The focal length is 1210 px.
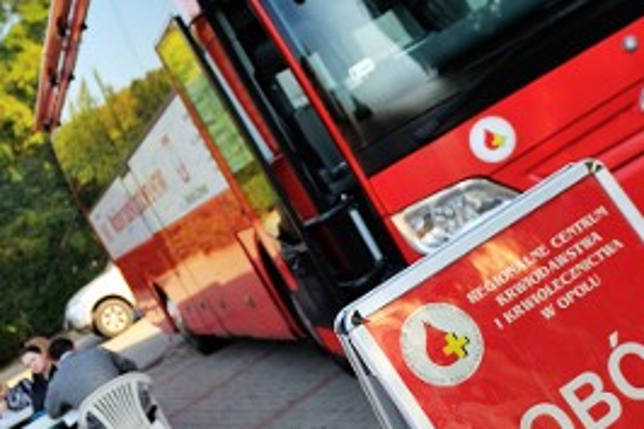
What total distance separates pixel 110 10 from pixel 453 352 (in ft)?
25.4

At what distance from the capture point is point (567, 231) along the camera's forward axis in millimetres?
3566

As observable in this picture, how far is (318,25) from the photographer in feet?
22.7

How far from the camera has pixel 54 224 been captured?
3152cm

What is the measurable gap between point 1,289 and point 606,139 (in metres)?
25.0

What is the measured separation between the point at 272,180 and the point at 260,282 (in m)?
2.43

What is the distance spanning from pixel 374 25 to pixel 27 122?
129 ft

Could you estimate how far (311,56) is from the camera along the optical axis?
6.94 m

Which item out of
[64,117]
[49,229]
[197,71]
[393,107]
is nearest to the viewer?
[393,107]

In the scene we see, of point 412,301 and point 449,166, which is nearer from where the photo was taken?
point 412,301

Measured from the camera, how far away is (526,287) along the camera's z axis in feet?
11.4

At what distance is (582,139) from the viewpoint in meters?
7.24

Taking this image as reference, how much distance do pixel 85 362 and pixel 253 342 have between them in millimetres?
6814

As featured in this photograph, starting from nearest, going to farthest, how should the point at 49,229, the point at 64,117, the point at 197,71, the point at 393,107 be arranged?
the point at 393,107 → the point at 197,71 → the point at 64,117 → the point at 49,229

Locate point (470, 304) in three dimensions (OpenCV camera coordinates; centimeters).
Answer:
(40, 25, 342)

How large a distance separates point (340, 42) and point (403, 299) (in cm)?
376

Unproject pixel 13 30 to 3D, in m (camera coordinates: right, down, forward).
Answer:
(-11.22, -6.74, 43.71)

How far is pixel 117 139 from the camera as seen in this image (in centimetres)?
1287

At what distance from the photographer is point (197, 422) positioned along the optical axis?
12261 mm

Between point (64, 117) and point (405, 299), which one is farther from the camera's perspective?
point (64, 117)

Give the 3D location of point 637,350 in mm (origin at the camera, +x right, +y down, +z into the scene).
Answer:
(877, 384, 3537)

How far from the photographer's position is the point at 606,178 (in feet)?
11.9
